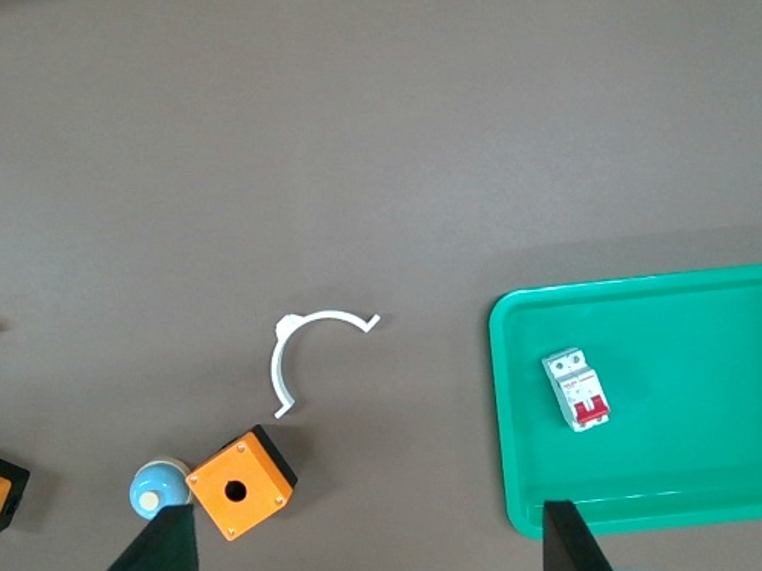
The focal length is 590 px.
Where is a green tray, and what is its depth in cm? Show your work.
Pixel: (704, 356)
Opposite edges: (647, 277), (673, 526)
Size in pixels = √((673 − 647)² + (526 − 277)²) = 250 px
Real size ≈ 26.5 cm
Distance from the camera = focal length × real size ÷ size in pixels = 590 × 26.5 ÷ 250 = 62.5 cm
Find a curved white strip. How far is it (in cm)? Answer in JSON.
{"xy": [290, 322], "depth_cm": 63.0}
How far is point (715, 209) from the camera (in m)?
0.621
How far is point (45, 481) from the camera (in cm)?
65.5
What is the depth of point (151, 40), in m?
0.622
